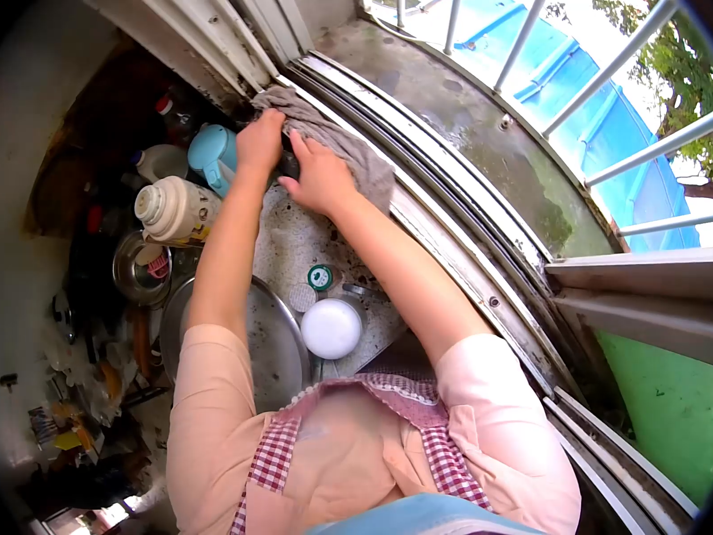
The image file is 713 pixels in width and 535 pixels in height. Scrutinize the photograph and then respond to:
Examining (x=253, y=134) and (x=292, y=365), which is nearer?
(x=253, y=134)

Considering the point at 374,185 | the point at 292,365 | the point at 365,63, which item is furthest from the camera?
the point at 292,365

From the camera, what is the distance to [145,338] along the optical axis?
2.279ft

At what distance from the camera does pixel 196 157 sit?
45.2cm

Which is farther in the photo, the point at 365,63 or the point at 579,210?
the point at 365,63

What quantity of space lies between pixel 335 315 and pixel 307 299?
0.347 feet

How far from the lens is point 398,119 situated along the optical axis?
0.398 metres

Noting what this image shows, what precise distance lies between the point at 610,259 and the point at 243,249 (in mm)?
469

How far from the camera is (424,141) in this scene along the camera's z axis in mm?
390

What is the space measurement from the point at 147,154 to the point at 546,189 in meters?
0.767

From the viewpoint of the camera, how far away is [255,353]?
1.914 feet

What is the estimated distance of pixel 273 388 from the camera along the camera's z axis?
22.07 inches

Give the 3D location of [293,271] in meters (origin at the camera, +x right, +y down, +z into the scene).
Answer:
(-0.145, 0.010, 0.626)

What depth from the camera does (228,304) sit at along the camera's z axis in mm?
275

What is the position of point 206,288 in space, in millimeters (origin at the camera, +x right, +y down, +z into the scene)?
(-167, 22, 272)

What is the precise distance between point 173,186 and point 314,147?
246mm

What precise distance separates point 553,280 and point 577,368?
184 millimetres

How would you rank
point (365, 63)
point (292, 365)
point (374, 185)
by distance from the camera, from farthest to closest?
point (292, 365)
point (365, 63)
point (374, 185)

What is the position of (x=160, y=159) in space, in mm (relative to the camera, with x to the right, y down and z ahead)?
(-419, -234, 443)

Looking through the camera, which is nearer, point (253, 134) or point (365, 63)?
point (253, 134)

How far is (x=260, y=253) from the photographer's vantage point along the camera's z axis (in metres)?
0.639

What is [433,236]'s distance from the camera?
38.7cm

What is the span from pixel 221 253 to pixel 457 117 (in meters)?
0.427
